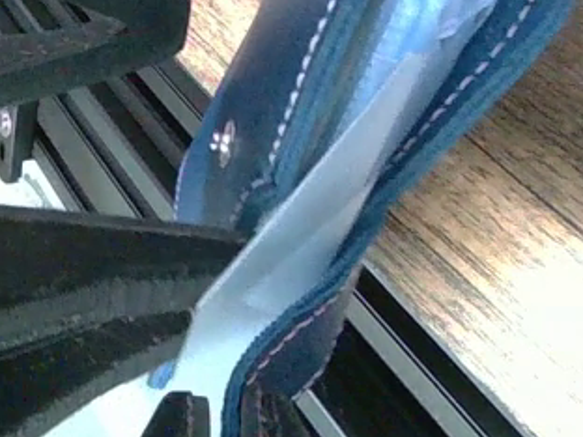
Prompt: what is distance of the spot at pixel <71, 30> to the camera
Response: Somewhere near 151 millimetres.

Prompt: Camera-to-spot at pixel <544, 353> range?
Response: 142 millimetres, roughly.

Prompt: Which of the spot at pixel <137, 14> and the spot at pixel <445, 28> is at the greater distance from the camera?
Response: the spot at pixel <137, 14>

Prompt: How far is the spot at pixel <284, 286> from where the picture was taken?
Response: I'd estimate 107 millimetres.

